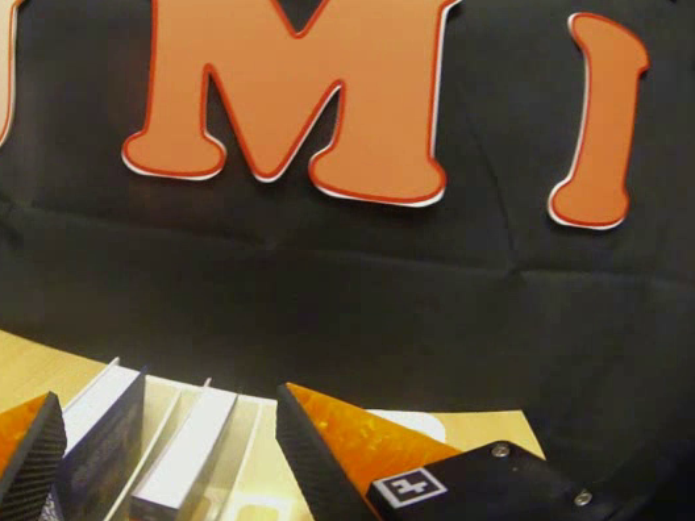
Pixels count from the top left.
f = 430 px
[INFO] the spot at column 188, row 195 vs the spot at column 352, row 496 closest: The spot at column 352, row 496
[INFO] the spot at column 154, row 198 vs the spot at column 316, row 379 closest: The spot at column 154, row 198
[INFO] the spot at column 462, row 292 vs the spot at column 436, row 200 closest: The spot at column 436, row 200
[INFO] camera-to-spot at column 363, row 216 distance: 48.9 cm
